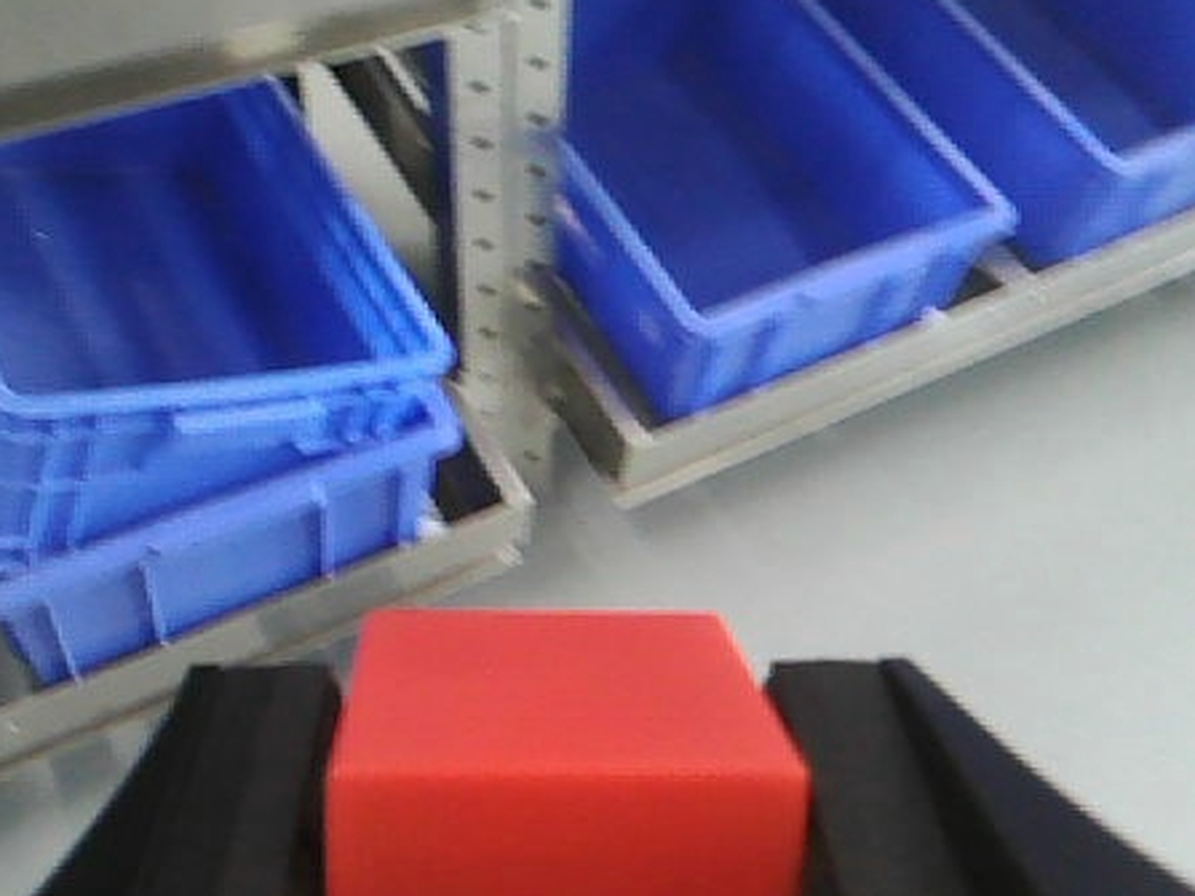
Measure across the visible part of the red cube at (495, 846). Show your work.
Physical size ≈ 3.5 cm
Edge pixels: (327, 846), (803, 846)
Size in the image = 803 - 327 = 476 px
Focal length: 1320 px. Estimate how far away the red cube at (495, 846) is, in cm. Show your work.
Depth = focal length * physical size / size in the image = 1320 * 3.5 / 476 = 9.7 cm
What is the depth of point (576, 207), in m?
1.176
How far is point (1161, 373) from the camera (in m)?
1.561
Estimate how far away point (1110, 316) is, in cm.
163.7
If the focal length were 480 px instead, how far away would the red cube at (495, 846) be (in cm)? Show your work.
Depth = focal length * physical size / size in the image = 480 * 3.5 / 476 = 3.5 cm
